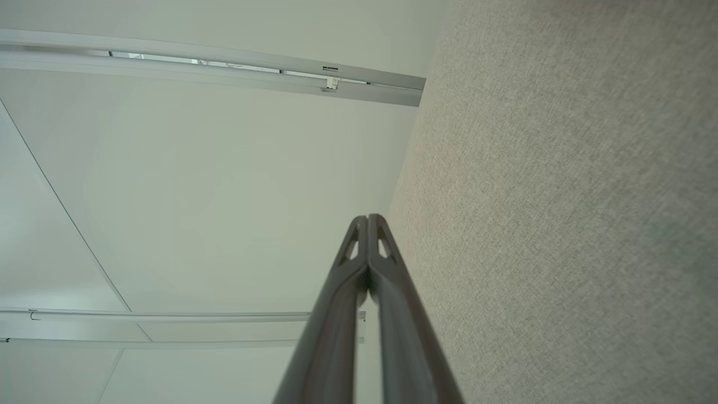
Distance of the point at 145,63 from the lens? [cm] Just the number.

58.2

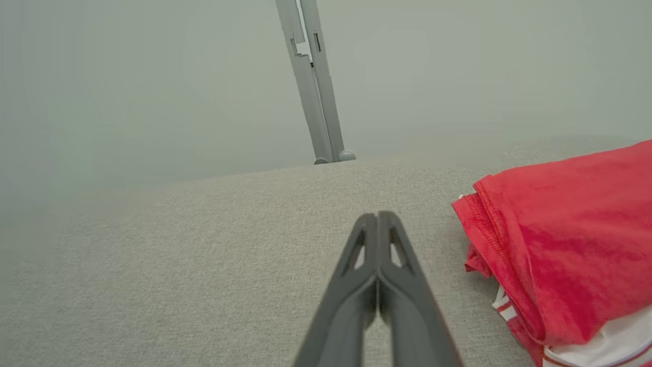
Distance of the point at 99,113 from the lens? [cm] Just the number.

86.1

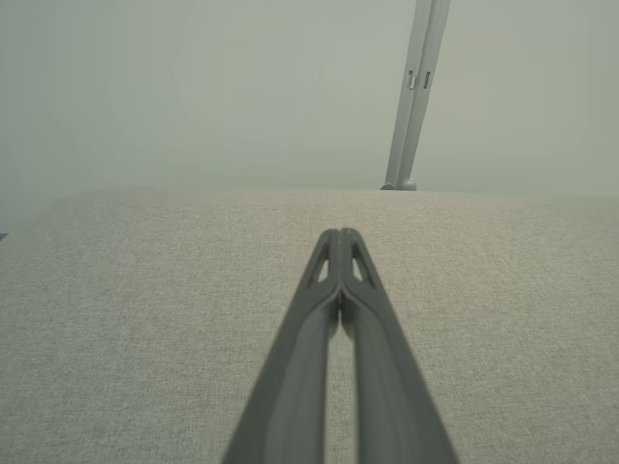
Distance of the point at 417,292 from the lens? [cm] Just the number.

30.4

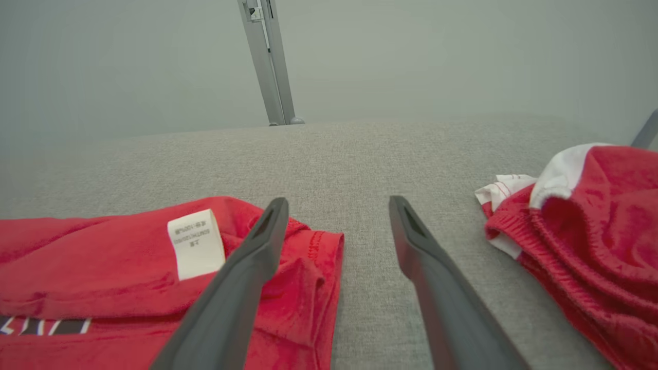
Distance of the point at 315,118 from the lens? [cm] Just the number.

67.0

